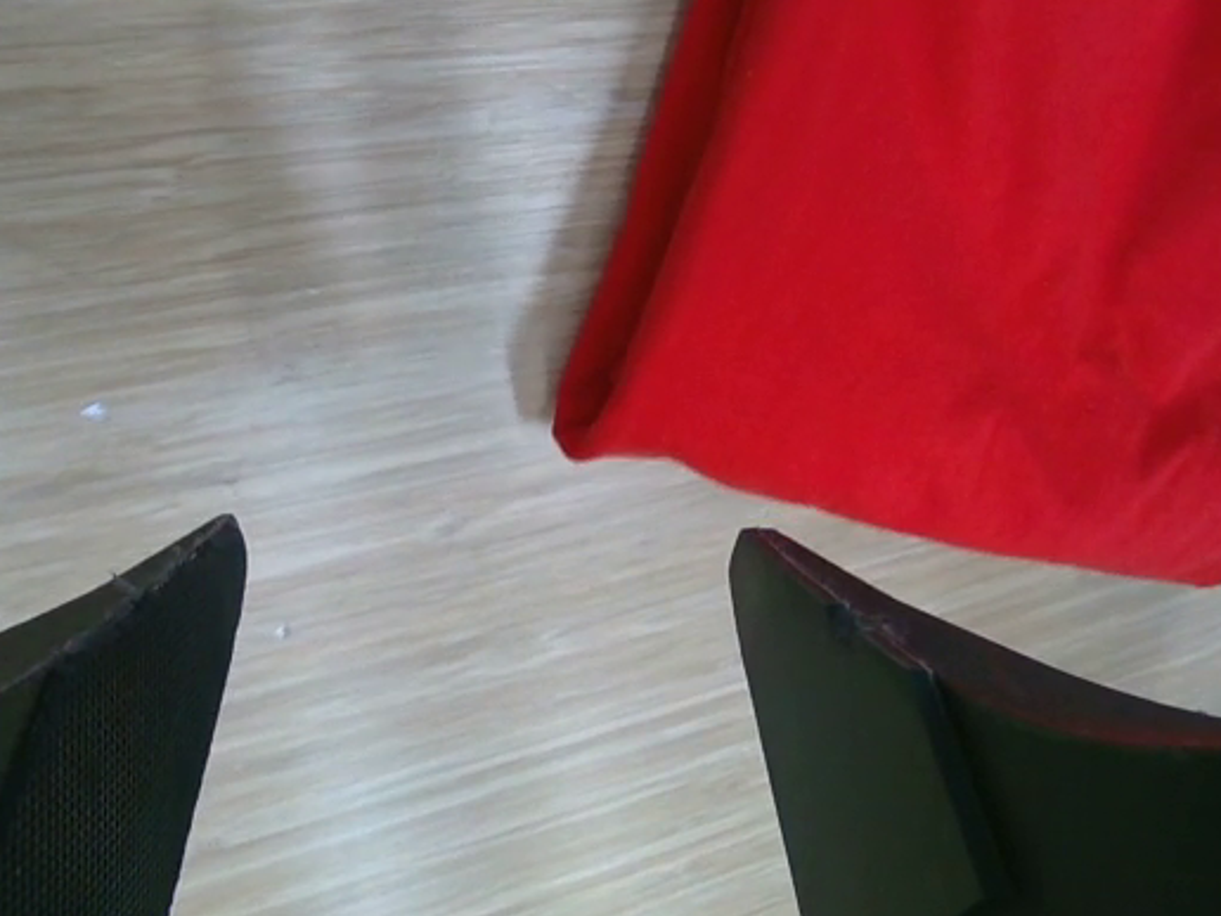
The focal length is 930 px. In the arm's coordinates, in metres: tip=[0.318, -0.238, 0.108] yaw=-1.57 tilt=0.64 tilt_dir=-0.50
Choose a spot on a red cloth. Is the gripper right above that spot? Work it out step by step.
Red cloth: pixel (935, 282)
Going straight down, the gripper lands at: (372, 388)
Offset right in the picture ≈ 0.151 m
Offset up in the picture ≈ 0.023 m
Picture right, in the arm's axes = (cos(yaw), sin(yaw)) = (cos(-1.57), sin(-1.57)) = (0.001, -1.000)
Picture up, in the arm's axes = (-sin(yaw), cos(yaw)) = (1.000, 0.001)
Move = offset right × picture right + offset up × picture up = 0.151 × (0.001, -1.000) + 0.023 × (1.000, 0.001) = (0.023, -0.151) m
Goal = tip + move = (0.318, -0.238) + (0.023, -0.151) = (0.341, -0.389) m
Length of the move = √(0.023² + (-0.151)²) = 0.153 m
Lined up (within 0.02 m)? 0.153 ≥ 0.02, so no
